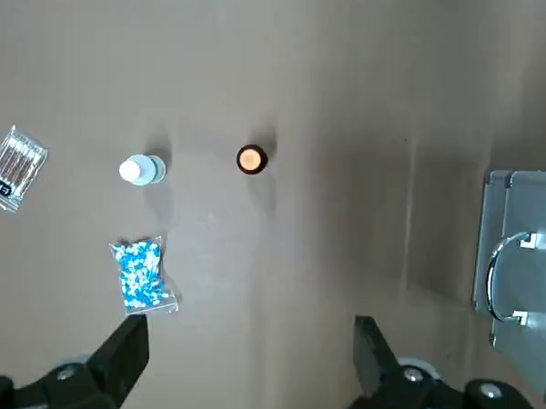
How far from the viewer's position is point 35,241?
599mm

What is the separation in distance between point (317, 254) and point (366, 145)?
19.9 centimetres

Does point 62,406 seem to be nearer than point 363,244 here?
Yes

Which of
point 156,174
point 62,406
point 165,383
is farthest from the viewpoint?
point 165,383

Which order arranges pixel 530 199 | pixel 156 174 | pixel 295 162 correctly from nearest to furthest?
pixel 530 199
pixel 156 174
pixel 295 162

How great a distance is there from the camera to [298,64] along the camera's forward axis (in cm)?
56.8

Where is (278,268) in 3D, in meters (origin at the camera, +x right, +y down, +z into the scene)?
(0.010, 0.110, 0.607)

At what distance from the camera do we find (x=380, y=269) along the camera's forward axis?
608mm

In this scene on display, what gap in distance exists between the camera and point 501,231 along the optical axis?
0.507 meters

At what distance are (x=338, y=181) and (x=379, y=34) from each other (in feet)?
0.800

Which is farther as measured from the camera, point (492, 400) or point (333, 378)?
point (333, 378)

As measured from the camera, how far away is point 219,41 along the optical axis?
56.3 cm

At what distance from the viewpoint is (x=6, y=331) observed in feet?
2.023

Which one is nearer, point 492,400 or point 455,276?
point 492,400

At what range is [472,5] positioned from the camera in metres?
0.559

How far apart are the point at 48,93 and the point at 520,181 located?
0.712 metres

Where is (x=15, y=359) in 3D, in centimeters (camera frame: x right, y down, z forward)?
(-46.0, 27.8, 62.3)

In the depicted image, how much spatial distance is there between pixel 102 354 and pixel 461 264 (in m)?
0.630

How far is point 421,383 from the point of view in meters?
0.092

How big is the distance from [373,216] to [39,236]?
22.47 inches

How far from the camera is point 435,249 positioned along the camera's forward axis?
0.604 meters

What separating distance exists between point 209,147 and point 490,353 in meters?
0.613

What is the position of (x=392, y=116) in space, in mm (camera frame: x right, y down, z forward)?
(196, -144, 579)
